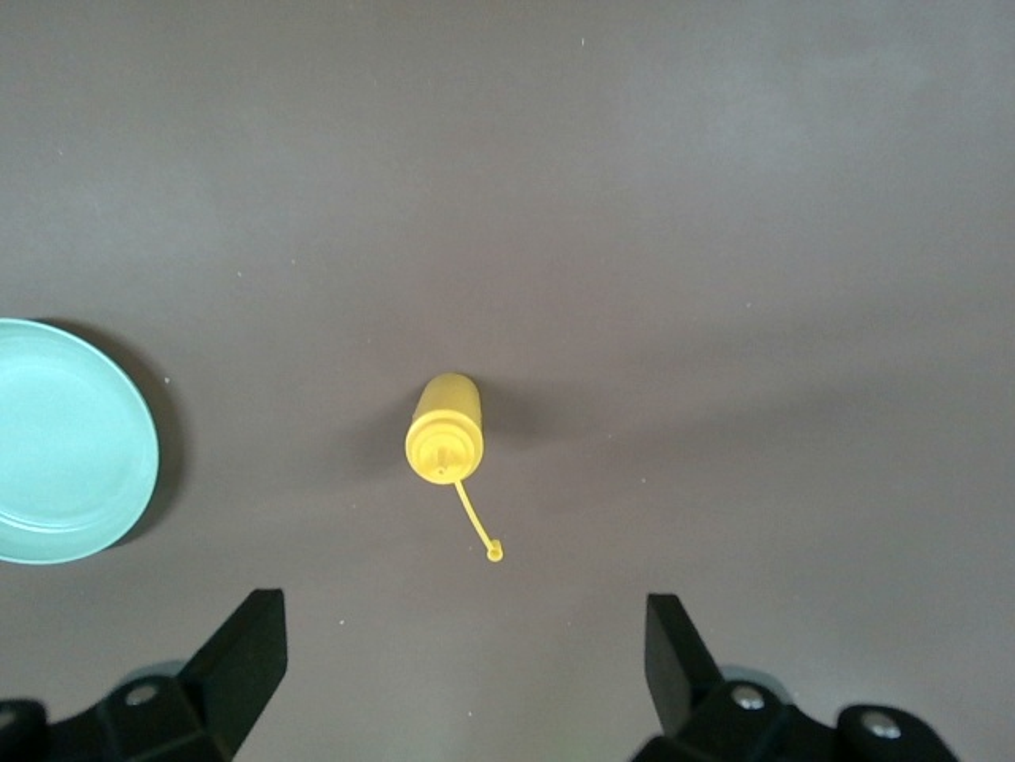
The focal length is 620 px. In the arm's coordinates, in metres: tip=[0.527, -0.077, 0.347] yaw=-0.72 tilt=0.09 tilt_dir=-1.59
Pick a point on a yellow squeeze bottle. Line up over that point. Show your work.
Yellow squeeze bottle: at (446, 432)
Where the gripper would land: (470, 412)
Gap right in the picture ≈ -0.014 m
Gap up in the picture ≈ -0.005 m
Picture right, in the arm's axes = (cos(yaw), sin(yaw)) = (cos(-0.72), sin(-0.72)) = (0.752, -0.659)
Picture up, in the arm's axes = (-sin(yaw), cos(yaw)) = (0.659, 0.752)
Move = gap right · picture right + gap up · picture up = -0.014 · (0.752, -0.659) + (-0.005) · (0.659, 0.752) = (-0.014, 0.005) m
New position = tip + move = (0.527, -0.077) + (-0.014, 0.005) = (0.513, -0.072) m
Distance to move = √((-0.014)² + 0.005²) = 0.015 m
Lined up before moving (within 0.02 m)? 0.015 < 0.02, so yes
